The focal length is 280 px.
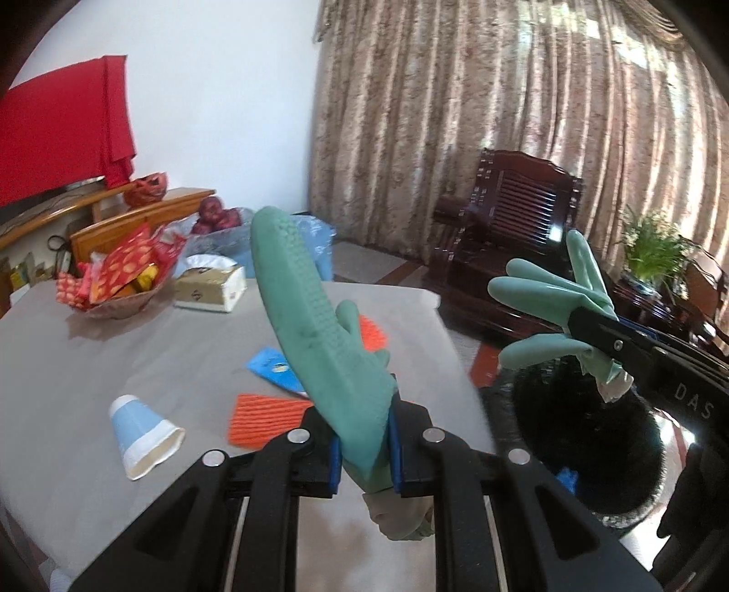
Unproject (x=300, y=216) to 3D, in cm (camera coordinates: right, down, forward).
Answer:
(-24.5, -36.1, 101.0)

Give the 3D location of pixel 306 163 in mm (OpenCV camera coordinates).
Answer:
(-542, -1361, 2295)

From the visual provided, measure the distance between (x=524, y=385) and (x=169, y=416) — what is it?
1.605 ft

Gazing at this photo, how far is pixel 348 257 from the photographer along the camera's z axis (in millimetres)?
2022

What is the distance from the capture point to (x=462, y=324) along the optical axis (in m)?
1.397

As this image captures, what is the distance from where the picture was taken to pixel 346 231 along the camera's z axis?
2325 mm

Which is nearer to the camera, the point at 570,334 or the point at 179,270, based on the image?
the point at 570,334

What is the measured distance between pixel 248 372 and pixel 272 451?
0.294m

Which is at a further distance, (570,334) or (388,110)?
(388,110)

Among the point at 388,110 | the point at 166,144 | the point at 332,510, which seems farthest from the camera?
the point at 388,110

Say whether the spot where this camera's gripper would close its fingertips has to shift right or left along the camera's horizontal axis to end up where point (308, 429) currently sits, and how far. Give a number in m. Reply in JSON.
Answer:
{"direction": "left", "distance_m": 0.018}

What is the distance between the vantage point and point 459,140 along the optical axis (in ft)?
5.251

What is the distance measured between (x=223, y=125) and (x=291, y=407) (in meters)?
1.997

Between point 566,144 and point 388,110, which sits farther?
point 388,110

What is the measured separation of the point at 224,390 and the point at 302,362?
10.88 inches

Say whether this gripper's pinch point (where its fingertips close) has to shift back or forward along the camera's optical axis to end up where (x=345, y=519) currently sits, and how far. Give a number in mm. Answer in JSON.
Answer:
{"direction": "forward", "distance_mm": 62}

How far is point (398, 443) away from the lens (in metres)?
0.076

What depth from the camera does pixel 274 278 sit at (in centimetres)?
8.2

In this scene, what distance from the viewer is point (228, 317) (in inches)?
16.78

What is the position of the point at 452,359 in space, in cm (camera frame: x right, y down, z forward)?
(13.0, 7.2, 39.7)

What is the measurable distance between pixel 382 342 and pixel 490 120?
6.161ft

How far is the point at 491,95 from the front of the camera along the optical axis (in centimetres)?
132.2

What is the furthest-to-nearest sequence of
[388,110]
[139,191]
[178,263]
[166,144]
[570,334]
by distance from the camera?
1. [388,110]
2. [166,144]
3. [139,191]
4. [178,263]
5. [570,334]

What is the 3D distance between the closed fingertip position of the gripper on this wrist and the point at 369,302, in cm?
38.4

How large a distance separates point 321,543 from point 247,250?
669mm

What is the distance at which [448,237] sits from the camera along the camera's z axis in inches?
49.66

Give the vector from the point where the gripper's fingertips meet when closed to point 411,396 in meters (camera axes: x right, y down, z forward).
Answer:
(0.058, 0.072, 0.199)
